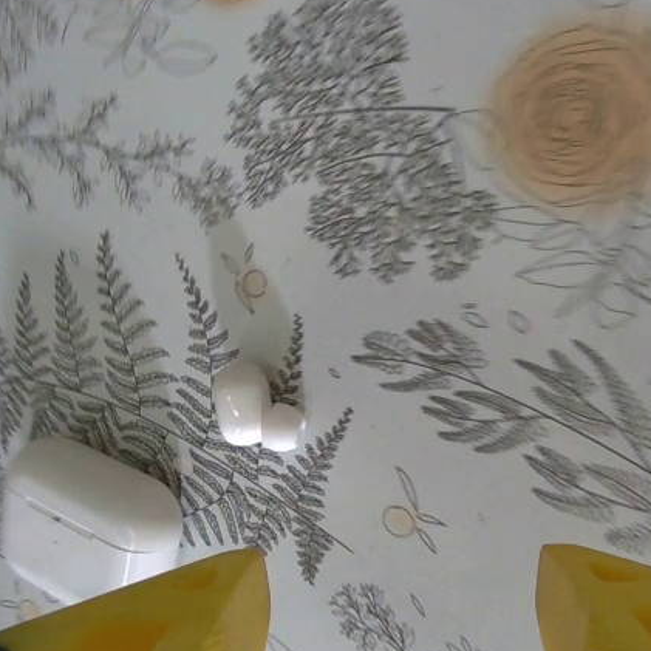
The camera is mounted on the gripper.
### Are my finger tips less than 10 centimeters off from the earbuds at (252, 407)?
Yes

